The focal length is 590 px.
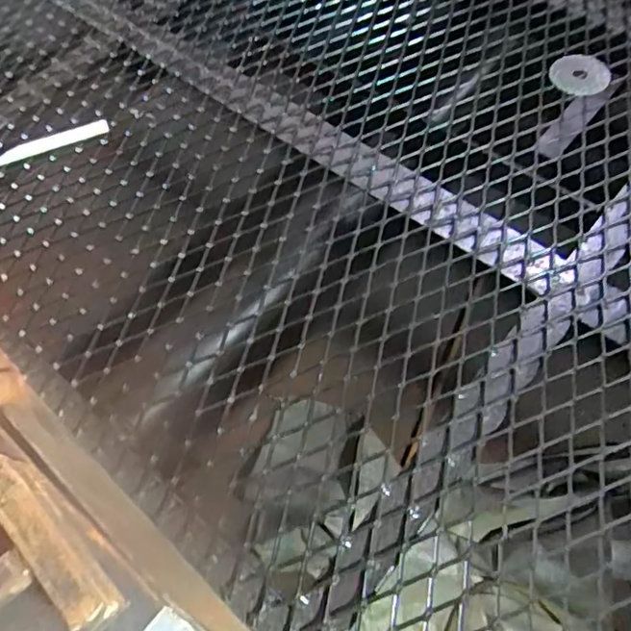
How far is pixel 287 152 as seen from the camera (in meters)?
0.637

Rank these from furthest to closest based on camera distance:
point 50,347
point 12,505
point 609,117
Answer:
point 609,117, point 50,347, point 12,505

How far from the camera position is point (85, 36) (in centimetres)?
74.3

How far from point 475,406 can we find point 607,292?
0.167 m

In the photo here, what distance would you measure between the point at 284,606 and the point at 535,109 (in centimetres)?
55.4

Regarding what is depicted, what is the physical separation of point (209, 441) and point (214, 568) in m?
0.097

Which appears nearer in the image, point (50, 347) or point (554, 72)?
point (50, 347)

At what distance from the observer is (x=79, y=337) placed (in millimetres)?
531

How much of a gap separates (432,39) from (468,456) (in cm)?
50.3

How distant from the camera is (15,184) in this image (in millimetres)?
620

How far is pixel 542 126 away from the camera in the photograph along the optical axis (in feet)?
2.080

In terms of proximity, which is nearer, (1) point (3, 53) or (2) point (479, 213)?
(2) point (479, 213)

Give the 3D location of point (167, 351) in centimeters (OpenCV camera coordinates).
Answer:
(-13.0, 3.2, 52.1)

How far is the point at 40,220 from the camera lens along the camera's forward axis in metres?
0.599

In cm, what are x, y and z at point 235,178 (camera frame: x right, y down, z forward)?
(-8.4, -14.3, 61.5)

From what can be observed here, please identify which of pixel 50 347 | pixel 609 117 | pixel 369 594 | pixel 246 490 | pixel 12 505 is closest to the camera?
pixel 12 505

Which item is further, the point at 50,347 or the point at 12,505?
the point at 50,347

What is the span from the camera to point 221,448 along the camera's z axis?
1.572 feet

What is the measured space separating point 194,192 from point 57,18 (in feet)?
1.212

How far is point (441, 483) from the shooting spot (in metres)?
0.445

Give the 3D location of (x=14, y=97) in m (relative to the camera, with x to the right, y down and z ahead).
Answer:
(-0.354, -0.256, 0.694)

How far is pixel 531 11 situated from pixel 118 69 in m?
0.510

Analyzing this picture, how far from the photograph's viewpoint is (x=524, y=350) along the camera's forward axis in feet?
1.639
